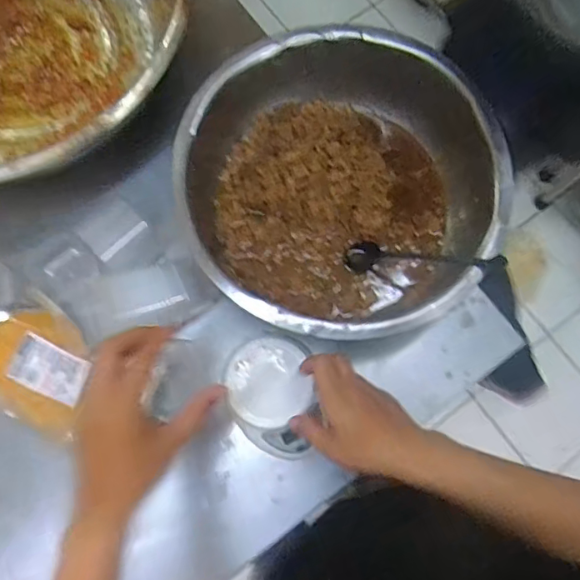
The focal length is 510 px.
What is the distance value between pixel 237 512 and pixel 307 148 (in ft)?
1.499

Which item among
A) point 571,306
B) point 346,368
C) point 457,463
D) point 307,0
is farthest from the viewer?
point 307,0

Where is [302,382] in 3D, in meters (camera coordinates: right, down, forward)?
(0.015, 0.112, 0.622)

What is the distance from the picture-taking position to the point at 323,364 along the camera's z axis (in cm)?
54.1

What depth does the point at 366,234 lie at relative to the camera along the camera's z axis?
25.80 inches

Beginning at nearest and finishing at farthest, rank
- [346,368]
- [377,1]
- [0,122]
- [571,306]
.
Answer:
[346,368]
[0,122]
[571,306]
[377,1]

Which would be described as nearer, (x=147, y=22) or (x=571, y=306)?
(x=147, y=22)

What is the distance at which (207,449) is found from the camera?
0.639 m

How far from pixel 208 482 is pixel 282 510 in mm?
96

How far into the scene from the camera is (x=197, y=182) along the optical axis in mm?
652

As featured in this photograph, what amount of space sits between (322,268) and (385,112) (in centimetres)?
23.9

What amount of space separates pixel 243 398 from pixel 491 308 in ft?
1.120

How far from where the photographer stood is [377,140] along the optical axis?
690mm

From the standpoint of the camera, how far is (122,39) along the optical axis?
755 millimetres

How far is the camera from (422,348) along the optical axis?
0.658 meters

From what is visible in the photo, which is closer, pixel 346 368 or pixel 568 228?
pixel 346 368

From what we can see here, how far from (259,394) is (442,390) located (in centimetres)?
23.3

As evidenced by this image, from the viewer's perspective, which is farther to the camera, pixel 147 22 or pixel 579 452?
pixel 579 452

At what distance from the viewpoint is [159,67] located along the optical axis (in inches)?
23.76

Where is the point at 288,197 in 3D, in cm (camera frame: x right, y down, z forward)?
(-0.2, -11.8, 66.1)

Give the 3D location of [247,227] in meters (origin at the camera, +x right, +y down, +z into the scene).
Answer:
(-0.056, -0.082, 0.668)

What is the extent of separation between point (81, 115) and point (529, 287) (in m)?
1.268

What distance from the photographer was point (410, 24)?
170.1 cm
